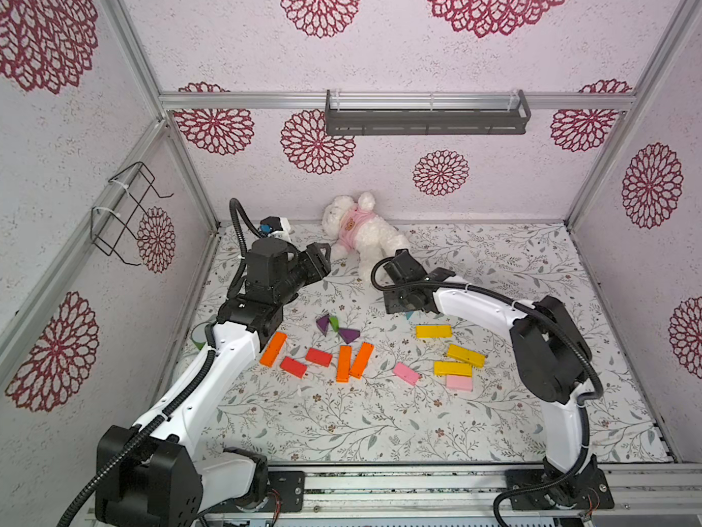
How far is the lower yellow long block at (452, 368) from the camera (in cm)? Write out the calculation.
Physical size ≈ 9.3 cm
Opposite edges: (433, 367), (472, 370)
Size in pixels = √((472 − 433)² + (370 − 367)²) = 39 px
Focal length ≈ 380 px
Distance = focal length × physical size ÷ size in pixels = 380 × 9.3 ÷ 39 = 90.6 cm
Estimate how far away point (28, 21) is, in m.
0.608
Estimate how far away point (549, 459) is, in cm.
66.1
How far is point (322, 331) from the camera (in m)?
0.982
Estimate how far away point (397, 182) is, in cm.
116.9
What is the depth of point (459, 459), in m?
0.796
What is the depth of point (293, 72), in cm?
91.0
